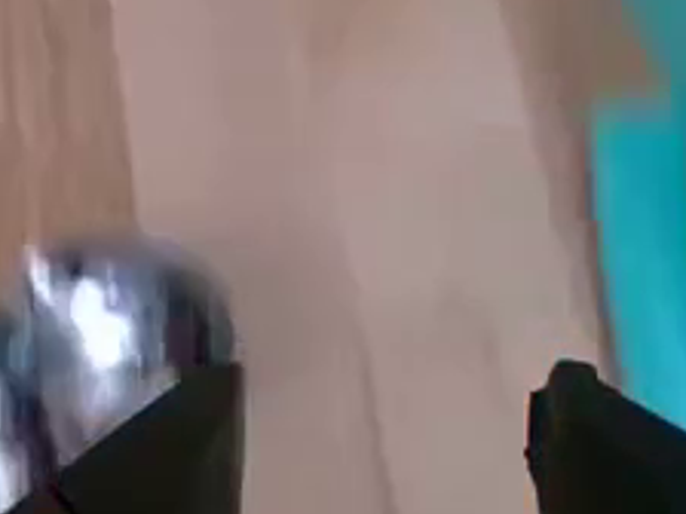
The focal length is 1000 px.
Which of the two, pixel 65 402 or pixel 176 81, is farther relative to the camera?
pixel 176 81

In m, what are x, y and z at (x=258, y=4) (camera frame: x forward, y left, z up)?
(0.226, 0.020, 0.058)

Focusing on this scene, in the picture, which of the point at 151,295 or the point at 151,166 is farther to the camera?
the point at 151,166

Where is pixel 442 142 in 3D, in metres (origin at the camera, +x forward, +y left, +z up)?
(0.213, -0.021, 0.024)

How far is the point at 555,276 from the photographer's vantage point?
203mm

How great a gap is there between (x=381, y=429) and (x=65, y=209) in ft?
0.280

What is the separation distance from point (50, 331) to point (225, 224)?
4.3cm

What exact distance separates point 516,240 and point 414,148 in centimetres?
2.9

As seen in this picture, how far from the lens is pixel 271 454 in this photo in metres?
0.202

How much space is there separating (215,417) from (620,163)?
13.3cm

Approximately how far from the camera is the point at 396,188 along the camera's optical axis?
0.212 m

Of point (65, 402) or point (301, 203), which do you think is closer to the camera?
point (65, 402)

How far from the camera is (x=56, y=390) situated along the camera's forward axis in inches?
7.60

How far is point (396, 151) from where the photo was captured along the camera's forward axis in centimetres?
21.3

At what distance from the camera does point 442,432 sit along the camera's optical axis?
0.651ft

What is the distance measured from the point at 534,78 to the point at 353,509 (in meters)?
0.097

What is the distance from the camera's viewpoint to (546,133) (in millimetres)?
210

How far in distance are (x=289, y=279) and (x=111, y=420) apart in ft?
0.153

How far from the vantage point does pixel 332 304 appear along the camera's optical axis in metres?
0.207

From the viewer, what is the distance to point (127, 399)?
194 mm

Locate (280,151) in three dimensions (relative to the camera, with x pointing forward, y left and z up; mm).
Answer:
(217, 14, 23)
